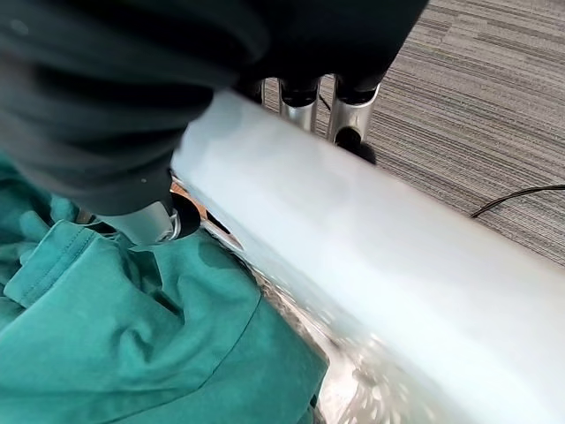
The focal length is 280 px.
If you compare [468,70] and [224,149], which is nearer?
[224,149]

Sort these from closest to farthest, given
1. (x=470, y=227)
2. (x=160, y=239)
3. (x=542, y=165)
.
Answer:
(x=470, y=227), (x=160, y=239), (x=542, y=165)

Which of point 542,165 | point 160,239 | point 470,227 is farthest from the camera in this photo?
point 542,165

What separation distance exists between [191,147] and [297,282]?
4.5 cm

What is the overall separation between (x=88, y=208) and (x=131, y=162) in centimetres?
2.3

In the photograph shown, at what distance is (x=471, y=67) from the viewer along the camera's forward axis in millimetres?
725

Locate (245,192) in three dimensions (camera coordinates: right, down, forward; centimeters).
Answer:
(-0.6, -0.8, 6.8)

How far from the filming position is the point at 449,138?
694mm

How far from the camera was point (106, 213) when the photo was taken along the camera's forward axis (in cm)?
7.8

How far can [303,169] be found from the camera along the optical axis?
0.064 metres

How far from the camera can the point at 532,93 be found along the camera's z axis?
2.165 ft

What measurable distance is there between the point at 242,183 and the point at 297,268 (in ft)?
0.081

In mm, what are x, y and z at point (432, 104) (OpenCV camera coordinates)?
(426, -316, 730)

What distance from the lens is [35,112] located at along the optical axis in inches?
1.88

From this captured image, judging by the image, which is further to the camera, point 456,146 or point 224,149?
point 456,146

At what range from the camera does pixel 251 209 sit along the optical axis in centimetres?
6.8

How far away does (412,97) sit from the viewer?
750 mm

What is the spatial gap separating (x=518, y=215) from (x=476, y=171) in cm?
13.0

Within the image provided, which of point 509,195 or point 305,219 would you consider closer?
point 305,219

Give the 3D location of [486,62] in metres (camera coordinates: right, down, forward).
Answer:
(0.564, -0.423, 0.717)

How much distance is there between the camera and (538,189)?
0.607 m

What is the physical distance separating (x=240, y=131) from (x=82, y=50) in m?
0.036
